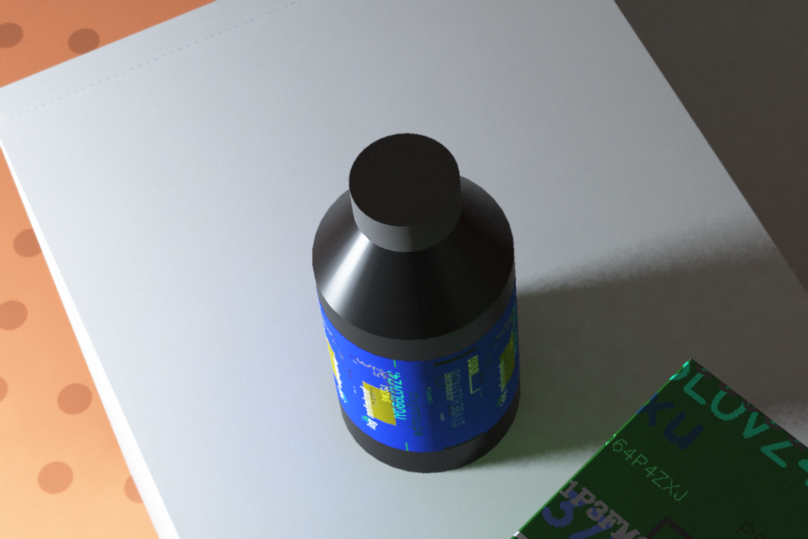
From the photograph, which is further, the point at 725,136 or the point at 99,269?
the point at 725,136

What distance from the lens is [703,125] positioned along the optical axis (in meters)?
0.91

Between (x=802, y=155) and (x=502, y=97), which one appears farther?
(x=802, y=155)

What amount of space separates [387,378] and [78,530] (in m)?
0.40

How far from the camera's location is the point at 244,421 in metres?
0.70

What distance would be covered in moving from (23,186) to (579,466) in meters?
0.21

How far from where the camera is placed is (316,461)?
0.69m

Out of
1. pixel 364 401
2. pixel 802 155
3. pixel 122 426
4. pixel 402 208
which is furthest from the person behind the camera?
pixel 802 155

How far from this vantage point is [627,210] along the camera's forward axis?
2.387 feet

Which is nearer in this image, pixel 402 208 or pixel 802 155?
pixel 402 208

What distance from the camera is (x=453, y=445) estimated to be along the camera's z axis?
0.67 metres

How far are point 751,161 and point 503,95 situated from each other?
20.1cm

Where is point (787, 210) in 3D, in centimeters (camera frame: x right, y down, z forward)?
(16.4, -2.5, 94.7)

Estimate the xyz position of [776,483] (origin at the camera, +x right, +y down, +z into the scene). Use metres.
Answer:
(0.099, 0.057, 0.586)

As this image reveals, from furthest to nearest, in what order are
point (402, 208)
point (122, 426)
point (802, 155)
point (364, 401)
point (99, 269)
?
point (802, 155), point (122, 426), point (99, 269), point (364, 401), point (402, 208)

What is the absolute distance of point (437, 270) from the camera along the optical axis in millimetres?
602

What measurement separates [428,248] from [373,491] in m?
0.11

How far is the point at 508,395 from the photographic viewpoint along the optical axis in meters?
0.67

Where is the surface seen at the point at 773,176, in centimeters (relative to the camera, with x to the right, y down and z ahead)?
(15.5, -3.9, 92.7)

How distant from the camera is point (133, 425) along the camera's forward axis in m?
0.70

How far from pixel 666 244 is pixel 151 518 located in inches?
14.07

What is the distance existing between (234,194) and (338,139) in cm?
4.1

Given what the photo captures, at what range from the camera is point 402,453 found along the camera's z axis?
2.211 ft
